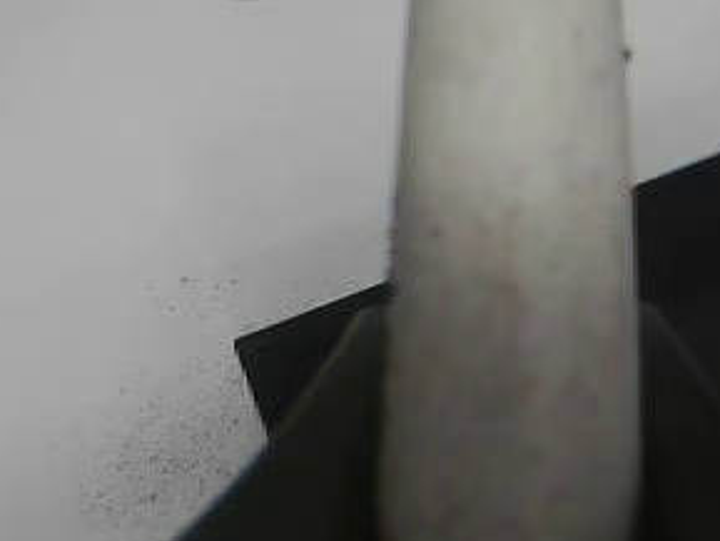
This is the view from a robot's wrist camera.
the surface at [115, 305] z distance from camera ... 353 millimeters
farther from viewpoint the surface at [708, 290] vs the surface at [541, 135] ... The surface at [708, 290]
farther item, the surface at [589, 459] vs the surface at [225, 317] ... The surface at [225, 317]
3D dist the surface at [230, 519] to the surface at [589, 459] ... 25 millimeters
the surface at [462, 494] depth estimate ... 87 millimeters
